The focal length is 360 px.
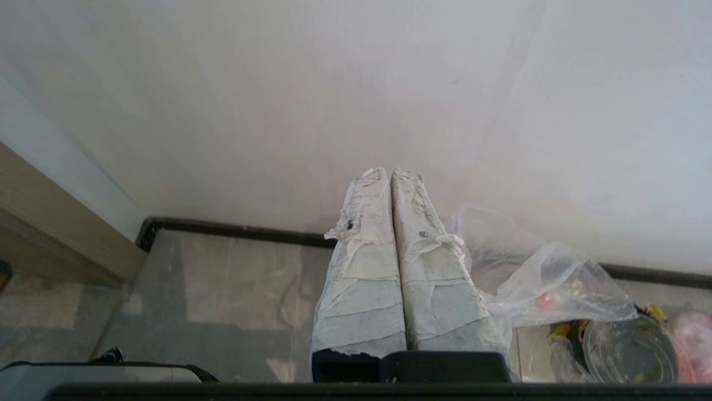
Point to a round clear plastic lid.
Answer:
[628, 348]

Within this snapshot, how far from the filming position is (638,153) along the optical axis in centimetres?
46.4

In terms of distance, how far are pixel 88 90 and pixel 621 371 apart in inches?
37.56

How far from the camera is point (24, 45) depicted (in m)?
0.43

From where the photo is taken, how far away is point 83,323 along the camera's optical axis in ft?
2.40

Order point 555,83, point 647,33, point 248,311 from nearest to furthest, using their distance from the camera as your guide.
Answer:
1. point 647,33
2. point 555,83
3. point 248,311

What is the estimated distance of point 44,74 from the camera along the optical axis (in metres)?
0.47

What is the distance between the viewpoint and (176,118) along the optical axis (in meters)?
0.52

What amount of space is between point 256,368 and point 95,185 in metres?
0.45

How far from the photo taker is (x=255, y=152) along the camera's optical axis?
56.1cm

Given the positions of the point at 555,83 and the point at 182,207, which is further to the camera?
the point at 182,207

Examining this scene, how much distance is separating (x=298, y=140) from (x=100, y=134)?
330 millimetres

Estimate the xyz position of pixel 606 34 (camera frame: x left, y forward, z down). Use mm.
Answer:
(-235, 336, -158)

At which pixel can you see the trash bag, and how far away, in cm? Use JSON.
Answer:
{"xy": [556, 284], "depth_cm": 53.9}

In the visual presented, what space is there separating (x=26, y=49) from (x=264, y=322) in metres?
0.56

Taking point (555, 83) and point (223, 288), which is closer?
point (555, 83)

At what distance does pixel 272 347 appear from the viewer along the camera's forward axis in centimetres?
70.2

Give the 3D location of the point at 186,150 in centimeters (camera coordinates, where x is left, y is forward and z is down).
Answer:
(27.6, 57.8, -8.3)

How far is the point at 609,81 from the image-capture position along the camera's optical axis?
0.38 meters
